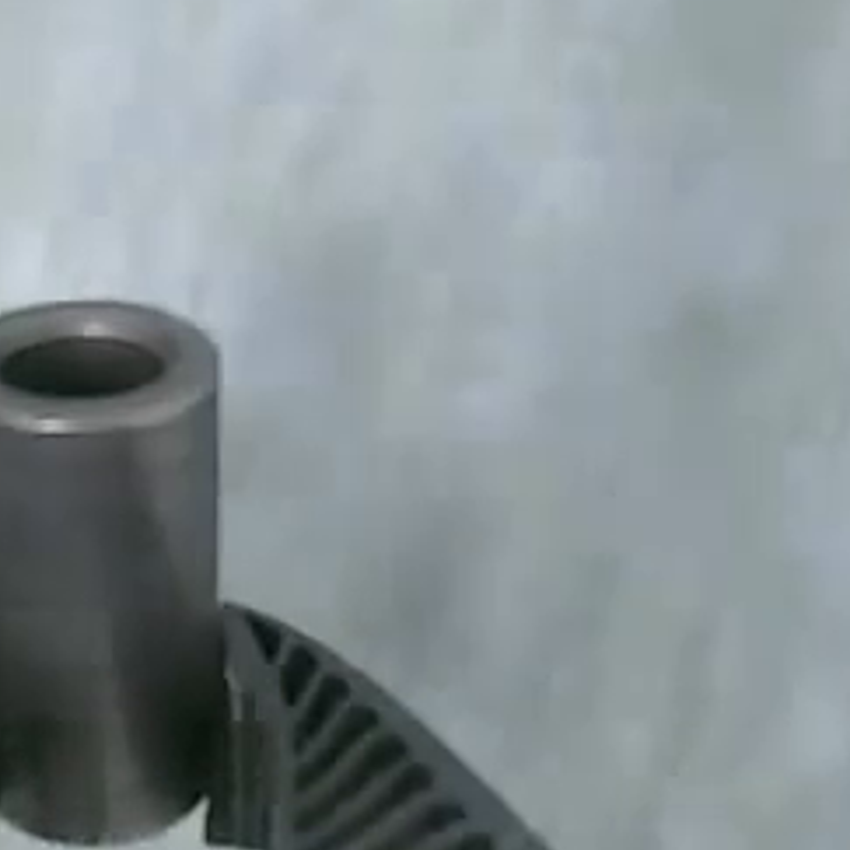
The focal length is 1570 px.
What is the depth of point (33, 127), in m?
0.177
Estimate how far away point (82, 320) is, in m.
0.110
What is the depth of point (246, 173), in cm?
18.0
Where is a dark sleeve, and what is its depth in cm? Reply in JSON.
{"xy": [82, 508], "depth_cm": 10.2}
